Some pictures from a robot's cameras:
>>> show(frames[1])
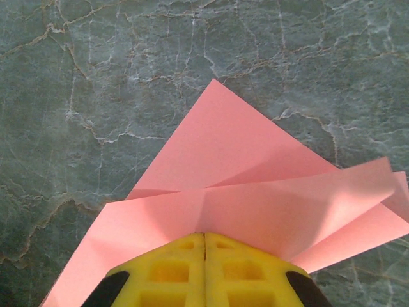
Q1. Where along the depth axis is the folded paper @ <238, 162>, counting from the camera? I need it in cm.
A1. 9.1 cm

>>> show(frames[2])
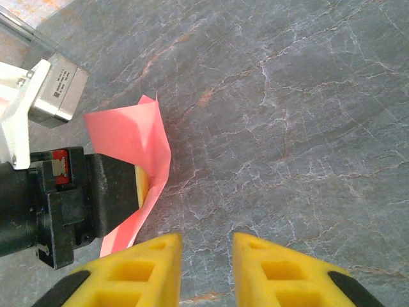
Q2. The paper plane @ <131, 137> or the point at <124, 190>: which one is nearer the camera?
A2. The point at <124, 190>

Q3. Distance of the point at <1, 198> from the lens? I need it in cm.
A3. 13.1 cm

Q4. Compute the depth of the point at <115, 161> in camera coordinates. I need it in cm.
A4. 18.2 cm

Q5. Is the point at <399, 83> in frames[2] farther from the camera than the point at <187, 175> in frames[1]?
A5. Yes

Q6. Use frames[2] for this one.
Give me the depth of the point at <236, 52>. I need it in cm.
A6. 24.1 cm

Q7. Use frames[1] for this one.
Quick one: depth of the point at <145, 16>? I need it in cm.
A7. 11.6 cm

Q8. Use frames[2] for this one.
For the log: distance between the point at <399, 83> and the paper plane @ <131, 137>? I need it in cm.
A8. 21.5 cm

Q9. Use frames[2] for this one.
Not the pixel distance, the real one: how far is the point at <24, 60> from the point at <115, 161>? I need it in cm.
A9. 60.0 cm

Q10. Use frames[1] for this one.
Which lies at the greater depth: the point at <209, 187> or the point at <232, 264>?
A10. The point at <209, 187>

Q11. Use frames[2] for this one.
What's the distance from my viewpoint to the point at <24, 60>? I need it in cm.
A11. 59.4 cm

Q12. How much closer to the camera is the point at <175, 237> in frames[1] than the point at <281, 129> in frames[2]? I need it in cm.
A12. 9.8 cm

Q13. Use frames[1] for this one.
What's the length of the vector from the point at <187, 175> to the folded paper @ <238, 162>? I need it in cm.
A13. 2.1 cm

